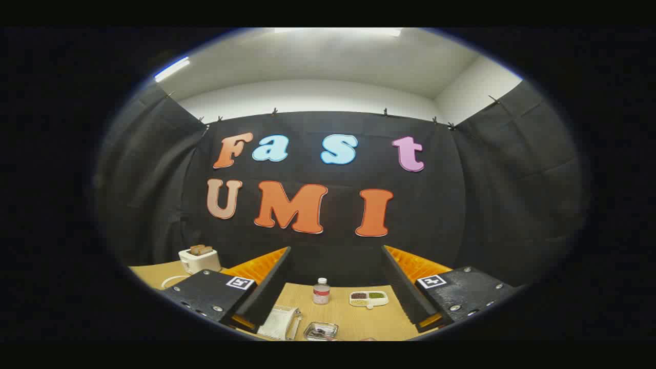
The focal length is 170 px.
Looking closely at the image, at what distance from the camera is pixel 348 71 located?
1145mm

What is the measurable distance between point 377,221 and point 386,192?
166mm

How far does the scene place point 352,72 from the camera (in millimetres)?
1147

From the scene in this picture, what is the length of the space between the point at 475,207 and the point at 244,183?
129.4cm

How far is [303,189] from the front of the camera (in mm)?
798

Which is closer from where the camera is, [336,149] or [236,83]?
[336,149]

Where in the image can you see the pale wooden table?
(353, 320)

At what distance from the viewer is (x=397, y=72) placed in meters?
1.083

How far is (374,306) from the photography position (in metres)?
0.540

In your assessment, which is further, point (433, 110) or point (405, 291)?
point (433, 110)

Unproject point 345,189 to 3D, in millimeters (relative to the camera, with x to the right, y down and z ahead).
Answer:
(59, -7, 790)

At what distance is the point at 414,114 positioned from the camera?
3.799 feet

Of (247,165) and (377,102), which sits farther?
(377,102)

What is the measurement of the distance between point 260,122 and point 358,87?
37.12 inches

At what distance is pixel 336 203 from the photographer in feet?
2.552

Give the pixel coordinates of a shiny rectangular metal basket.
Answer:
(321, 331)

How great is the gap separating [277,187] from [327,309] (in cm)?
69.7

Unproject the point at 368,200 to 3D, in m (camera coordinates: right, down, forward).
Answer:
(0.167, 0.051, 0.777)

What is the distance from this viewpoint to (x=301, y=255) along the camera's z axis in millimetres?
740
